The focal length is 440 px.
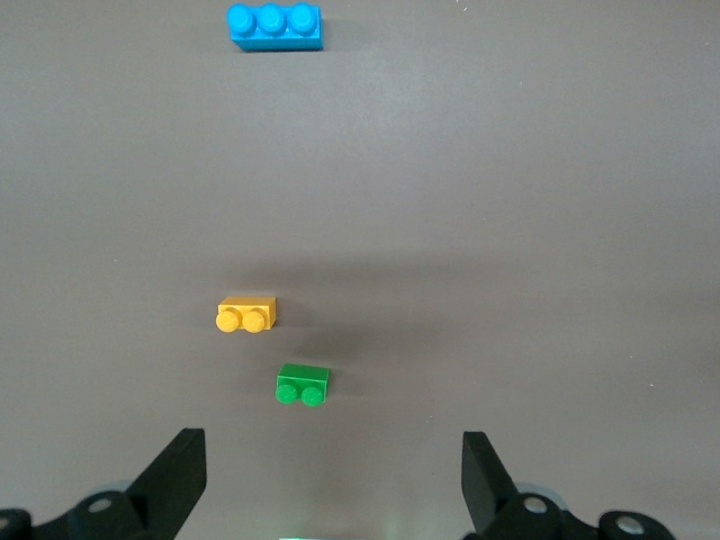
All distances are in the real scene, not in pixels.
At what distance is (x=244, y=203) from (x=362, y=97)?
7.38 inches

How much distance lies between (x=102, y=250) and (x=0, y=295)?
0.521 ft

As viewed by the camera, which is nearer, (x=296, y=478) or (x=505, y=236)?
(x=505, y=236)

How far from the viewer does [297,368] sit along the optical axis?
57.7cm

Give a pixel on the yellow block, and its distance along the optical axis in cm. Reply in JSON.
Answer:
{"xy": [246, 314], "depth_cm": 51.4}

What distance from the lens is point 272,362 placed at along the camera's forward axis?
59.2 cm

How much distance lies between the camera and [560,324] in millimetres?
570

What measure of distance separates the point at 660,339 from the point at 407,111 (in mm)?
446

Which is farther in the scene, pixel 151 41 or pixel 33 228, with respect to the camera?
pixel 33 228

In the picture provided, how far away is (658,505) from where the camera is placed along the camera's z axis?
0.652m

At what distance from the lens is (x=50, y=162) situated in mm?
520

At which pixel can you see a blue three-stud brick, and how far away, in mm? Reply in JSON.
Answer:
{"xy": [275, 26], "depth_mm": 446}

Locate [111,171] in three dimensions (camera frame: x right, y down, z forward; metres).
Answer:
(-0.303, -0.125, 0.522)

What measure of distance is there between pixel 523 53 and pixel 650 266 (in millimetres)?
306

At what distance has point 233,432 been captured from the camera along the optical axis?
62.5 centimetres

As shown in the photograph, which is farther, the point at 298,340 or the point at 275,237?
the point at 298,340

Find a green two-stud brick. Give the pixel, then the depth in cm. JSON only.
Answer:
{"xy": [303, 385], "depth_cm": 54.3}

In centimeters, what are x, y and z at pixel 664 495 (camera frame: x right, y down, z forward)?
(45.0, 33.0, 64.7)

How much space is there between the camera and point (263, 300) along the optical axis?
55.5 cm

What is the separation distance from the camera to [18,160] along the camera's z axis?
519 millimetres
